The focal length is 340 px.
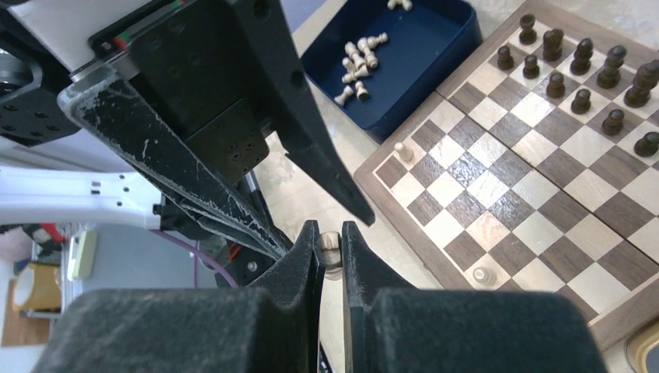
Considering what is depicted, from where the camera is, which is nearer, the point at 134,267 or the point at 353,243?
the point at 353,243

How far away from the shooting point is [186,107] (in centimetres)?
15.0

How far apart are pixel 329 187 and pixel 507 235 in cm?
22.3

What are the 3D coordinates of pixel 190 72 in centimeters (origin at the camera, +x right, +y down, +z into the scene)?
(-6.1, -5.0, 14.1)

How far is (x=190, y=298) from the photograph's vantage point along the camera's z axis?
0.033m

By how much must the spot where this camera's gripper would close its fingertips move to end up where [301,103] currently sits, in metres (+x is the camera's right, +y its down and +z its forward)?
(-0.014, -0.056, 0.005)

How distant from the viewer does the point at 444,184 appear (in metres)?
0.366

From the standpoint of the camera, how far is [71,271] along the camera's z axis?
73.2cm

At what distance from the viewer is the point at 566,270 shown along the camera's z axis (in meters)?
0.291

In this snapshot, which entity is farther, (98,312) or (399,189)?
(399,189)

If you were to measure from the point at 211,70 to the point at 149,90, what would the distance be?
0.090 ft

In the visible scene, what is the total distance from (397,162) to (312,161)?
243mm

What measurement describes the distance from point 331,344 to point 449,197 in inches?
12.33

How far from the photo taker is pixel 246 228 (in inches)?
5.92

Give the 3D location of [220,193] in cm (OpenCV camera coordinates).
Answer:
(-4.9, 0.1, 14.4)

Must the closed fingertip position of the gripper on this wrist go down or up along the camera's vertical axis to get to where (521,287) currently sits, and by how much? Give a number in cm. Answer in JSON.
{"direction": "down", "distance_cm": 7.2}

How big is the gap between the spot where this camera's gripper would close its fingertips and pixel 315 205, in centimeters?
33.2

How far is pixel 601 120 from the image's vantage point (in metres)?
0.306

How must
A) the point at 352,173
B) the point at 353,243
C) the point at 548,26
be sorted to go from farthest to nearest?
1. the point at 352,173
2. the point at 548,26
3. the point at 353,243

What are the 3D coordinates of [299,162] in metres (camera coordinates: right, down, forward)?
(-0.021, -0.017, 0.191)

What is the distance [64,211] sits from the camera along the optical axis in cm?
36.1

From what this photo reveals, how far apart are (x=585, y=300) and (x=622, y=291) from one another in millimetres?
26

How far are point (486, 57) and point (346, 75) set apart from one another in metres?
0.192

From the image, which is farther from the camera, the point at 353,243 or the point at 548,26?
the point at 548,26

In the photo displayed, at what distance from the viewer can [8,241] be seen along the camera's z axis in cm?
203.3

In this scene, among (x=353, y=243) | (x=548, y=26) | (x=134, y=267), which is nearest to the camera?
(x=353, y=243)

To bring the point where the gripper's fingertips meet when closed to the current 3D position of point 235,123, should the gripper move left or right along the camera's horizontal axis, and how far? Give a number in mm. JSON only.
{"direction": "left", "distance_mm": 50}
